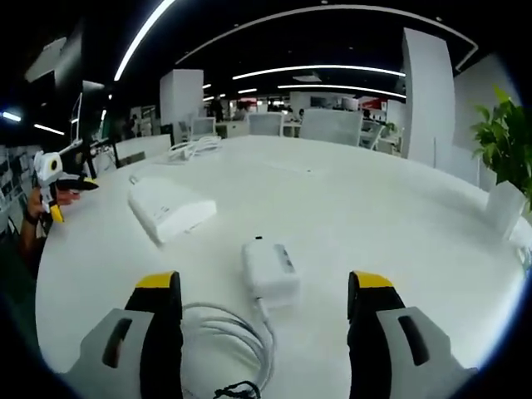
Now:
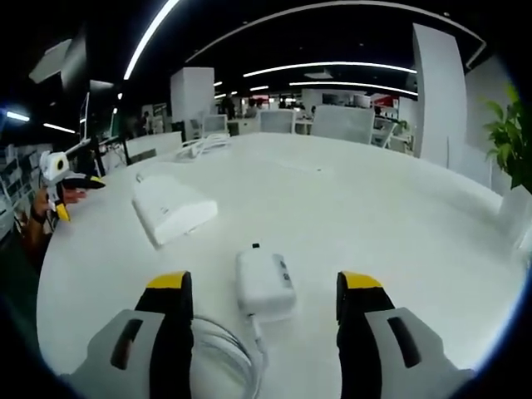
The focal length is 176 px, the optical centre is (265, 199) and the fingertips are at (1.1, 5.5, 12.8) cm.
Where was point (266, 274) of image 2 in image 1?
[271, 262]
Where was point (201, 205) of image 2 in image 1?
[200, 205]
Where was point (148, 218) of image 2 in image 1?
[147, 217]
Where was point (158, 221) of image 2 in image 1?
[159, 220]
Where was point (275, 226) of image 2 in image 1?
[272, 223]
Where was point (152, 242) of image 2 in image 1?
[153, 240]
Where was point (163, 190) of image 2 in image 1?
[161, 191]
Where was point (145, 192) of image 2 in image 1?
[141, 193]
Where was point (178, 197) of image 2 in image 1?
[175, 197]
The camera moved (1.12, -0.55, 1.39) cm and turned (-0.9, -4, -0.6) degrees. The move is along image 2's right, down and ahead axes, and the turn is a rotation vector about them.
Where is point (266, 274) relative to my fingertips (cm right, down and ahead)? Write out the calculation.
Match in image 1: (271, 262)
Lens distortion: small
Without the rotation = (271, 262) rotated by (0.9, 4, 0.6) degrees = (283, 259)
Disparity in x = 283 − 266 = 17 px
Pixels from centre = 283 − 265 = 18 px
Depth = (focal length × move right − pixels from centre × move ahead) ÷ disparity = (176 × 1.12 − 18 × 1.39) ÷ 17 = (197.12 − 25.02) ÷ 17 = 172.1 ÷ 17 = 10.1 cm
Right of the camera ≈ 0.1 cm
Down from the camera ≈ 4.6 cm
Offset = (right, down, depth) − fingertips = (0.1, 4.6, 10.1) − (1.1, 5.5, 12.8) = (-1.0, -0.9, -2.7) cm
Between the fingers? maybe
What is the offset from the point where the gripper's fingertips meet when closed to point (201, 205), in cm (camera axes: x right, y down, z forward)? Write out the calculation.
Match in image 1: (200, 205)
Lens distortion: small
Without the rotation = (200, 205) rotated by (0.9, 4, 0.6) degrees = (214, 202)
Disparity in x = 214 − 201 = 13 px
Pixels from centre = 214 − 265 = -51 px
Depth = (focal length × move right − pixels from centre × move ahead) ÷ disparity = (176 × 1.12 − (-51) × 1.39) ÷ 13 = (197.12 − (-70.89)) ÷ 13 = 268.01 ÷ 13 = 20.6 cm
Right of the camera ≈ -7.8 cm
Down from the camera ≈ 0.7 cm
Offset = (right, down, depth) − fingertips = (-7.8, 0.7, 20.6) − (1.1, 5.5, 12.8) = (-8.9, -4.8, 7.8) cm
Between the fingers? no
